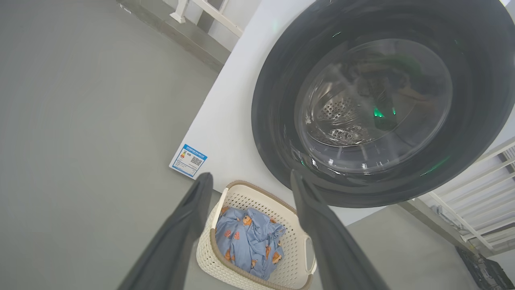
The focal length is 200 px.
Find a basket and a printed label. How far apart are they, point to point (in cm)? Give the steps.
Basket: pixel (244, 195), depth ≈ 54.7 cm
Printed label: pixel (190, 159), depth ≈ 51.6 cm
Gap in the image plane ≈ 16.9 cm
Depth gap = 54.7 - 51.6 = 3.1 cm
Distance = √(gap in the image plane² + depth gap²) = √(16.9² + 3.1²) = 17.2 cm
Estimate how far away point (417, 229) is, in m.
1.302
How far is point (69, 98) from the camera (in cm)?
51.9
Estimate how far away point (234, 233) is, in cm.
47.3
